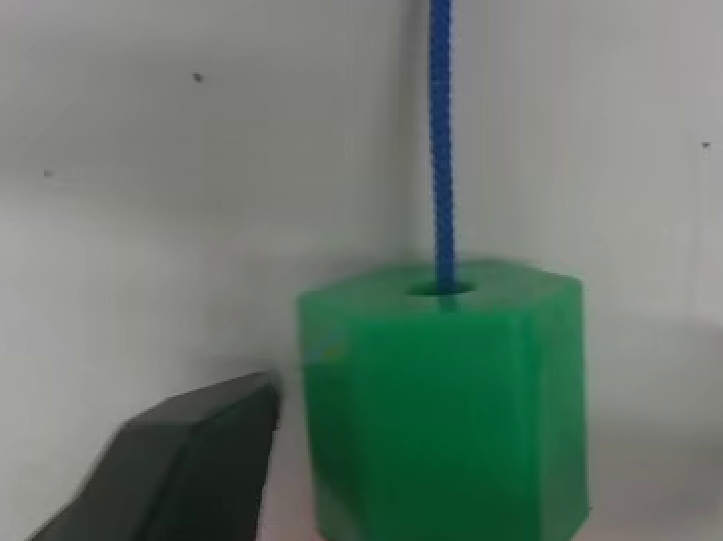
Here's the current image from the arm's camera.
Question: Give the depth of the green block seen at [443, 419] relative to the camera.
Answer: approx. 7.8 cm

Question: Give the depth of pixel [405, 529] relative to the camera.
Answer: approx. 8.1 cm

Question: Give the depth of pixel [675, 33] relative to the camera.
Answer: approx. 9.9 cm

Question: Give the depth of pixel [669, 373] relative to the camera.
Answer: approx. 10.5 cm

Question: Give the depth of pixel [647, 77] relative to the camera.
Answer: approx. 10.0 cm

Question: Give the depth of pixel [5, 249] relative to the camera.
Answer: approx. 11.2 cm

